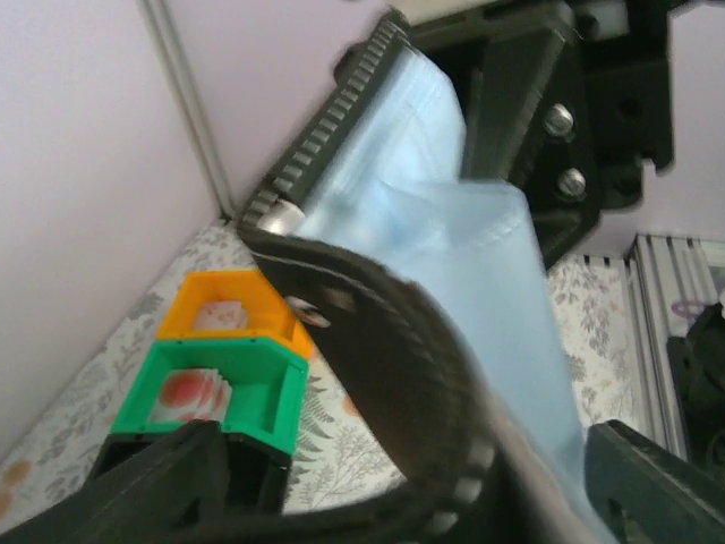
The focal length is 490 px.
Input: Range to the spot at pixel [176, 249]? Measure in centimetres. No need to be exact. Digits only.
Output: 85
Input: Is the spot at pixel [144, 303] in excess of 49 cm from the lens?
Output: Yes.
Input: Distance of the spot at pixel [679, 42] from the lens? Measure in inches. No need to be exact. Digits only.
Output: 22
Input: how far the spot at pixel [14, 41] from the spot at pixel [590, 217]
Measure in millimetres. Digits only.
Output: 640
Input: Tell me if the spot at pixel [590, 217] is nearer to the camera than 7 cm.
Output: No.
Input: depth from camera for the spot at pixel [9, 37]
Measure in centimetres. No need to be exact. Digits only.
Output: 54
